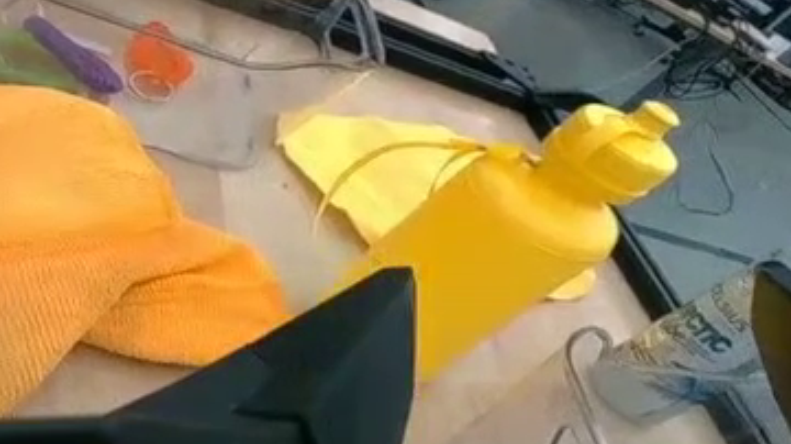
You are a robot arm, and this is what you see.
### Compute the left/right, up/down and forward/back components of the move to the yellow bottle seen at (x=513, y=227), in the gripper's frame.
0.9 cm left; 7.4 cm down; 19.3 cm forward

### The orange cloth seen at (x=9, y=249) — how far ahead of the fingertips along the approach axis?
About 14.2 cm

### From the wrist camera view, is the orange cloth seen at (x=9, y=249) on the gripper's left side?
Yes

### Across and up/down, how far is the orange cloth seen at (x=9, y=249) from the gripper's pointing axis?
19.0 cm left; 6.0 cm down

